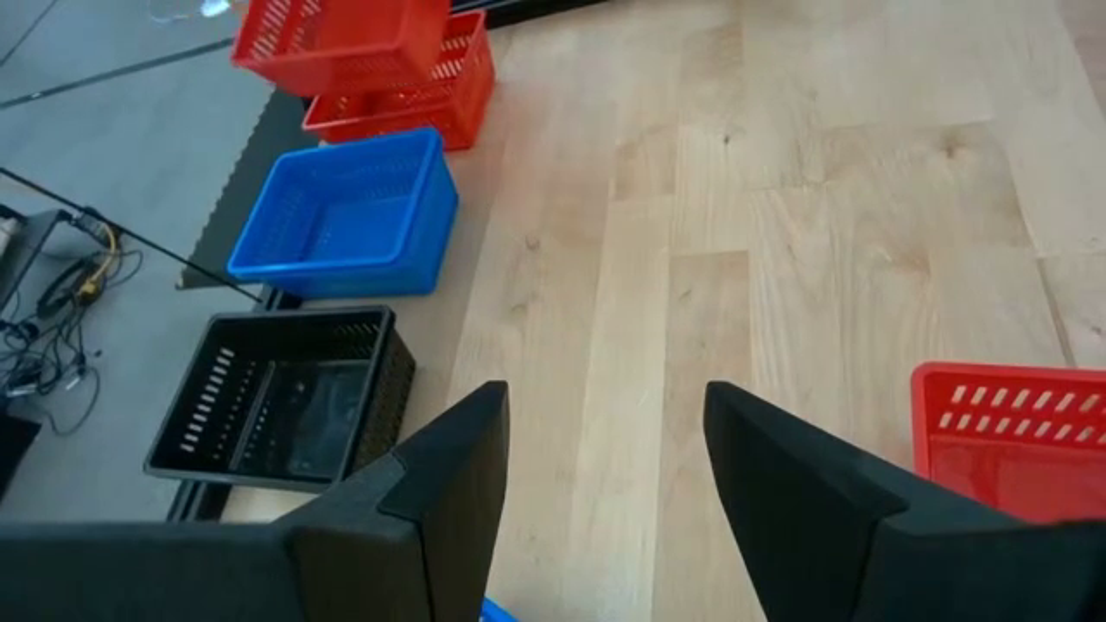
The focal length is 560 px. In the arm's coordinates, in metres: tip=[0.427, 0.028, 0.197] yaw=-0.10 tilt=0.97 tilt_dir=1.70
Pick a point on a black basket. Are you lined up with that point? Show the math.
Black basket: pixel (286, 415)
Where the gripper would land if lowered vertically: (714, 572)
Offset right in the image ≈ -0.277 m
Offset up in the image ≈ 0.115 m
Image right, in the arm's axes = (cos(yaw), sin(yaw)) = (cos(-0.10), sin(-0.10)) = (0.995, -0.100)
Image up, in the arm's axes = (-sin(yaw), cos(yaw)) = (0.100, 0.995)
Move = offset right * image right + offset up * image up = -0.277 * (0.995, -0.100) + 0.115 * (0.100, 0.995) = (-0.264, 0.142) m
Target = tip + move = (0.427, 0.028) + (-0.264, 0.142) = (0.163, 0.170) m
Distance to move = sqrt((-0.264)^2 + 0.142^2) = 0.300 m
Lined up (within 0.02 m)? 0.300 >= 0.02, so no
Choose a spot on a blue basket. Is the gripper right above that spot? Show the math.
Blue basket: pixel (343, 239)
Where the gripper would land if lowered vertically: (714, 572)
Offset right in the image ≈ -0.256 m
Offset up in the image ≈ 0.264 m
Image right, in the arm's axes = (cos(yaw), sin(yaw)) = (cos(-0.10), sin(-0.10)) = (0.995, -0.100)
Image up, in the arm's axes = (-sin(yaw), cos(yaw)) = (0.100, 0.995)
Move = offset right * image right + offset up * image up = -0.256 * (0.995, -0.100) + 0.264 * (0.100, 0.995) = (-0.228, 0.288) m
Target = tip + move = (0.427, 0.028) + (-0.228, 0.288) = (0.199, 0.316) m
Distance to move = sqrt((-0.228)^2 + 0.288^2) = 0.367 m
Lined up (within 0.02 m)? 0.367 >= 0.02, so no
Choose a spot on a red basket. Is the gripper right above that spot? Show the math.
Red basket: pixel (389, 111)
Where the gripper would land if lowered vertically: (714, 572)
Offset right in the image ≈ -0.198 m
Offset up in the image ≈ 0.346 m
Image right, in the arm's axes = (cos(yaw), sin(yaw)) = (cos(-0.10), sin(-0.10)) = (0.995, -0.100)
Image up, in the arm's axes = (-sin(yaw), cos(yaw)) = (0.100, 0.995)
Move = offset right * image right + offset up * image up = -0.198 * (0.995, -0.100) + 0.346 * (0.100, 0.995) = (-0.162, 0.364) m
Target = tip + move = (0.427, 0.028) + (-0.162, 0.364) = (0.265, 0.392) m
Distance to move = sqrt((-0.162)^2 + 0.364^2) = 0.398 m
Lined up (within 0.02 m)? 0.398 >= 0.02, so no
